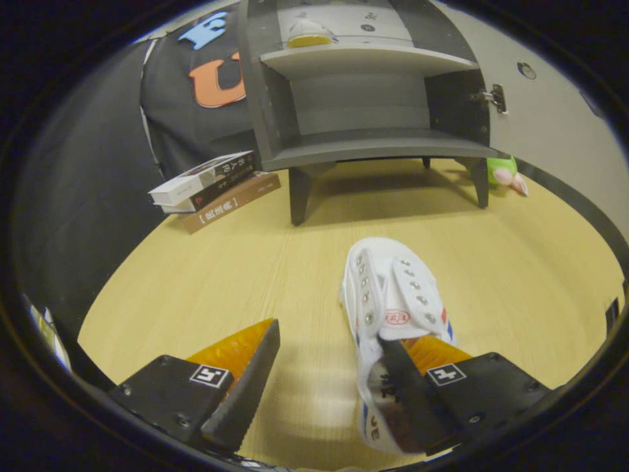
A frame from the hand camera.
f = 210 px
Prompt: Let me check the distance from point <353, 370> to point <285, 160>. Use metres. No need to be exact.
Response: 0.23

Prompt: Quick one: depth of point <337, 269>? Use metres. No need to be exact.
Response: 0.23

Prompt: What's the distance from my viewpoint to point <211, 364>? Use metres. No need to be exact.
Response: 0.07

Prompt: Between point <285, 160> and point <353, 370>, which is at greater depth?
Response: point <285, 160>

Prompt: depth of point <343, 314>
Use metres. No need to be exact.
Response: 0.17

Prompt: Looking at this photo, what's the depth of point <282, 317>? Use metres. No need to be exact.
Response: 0.18

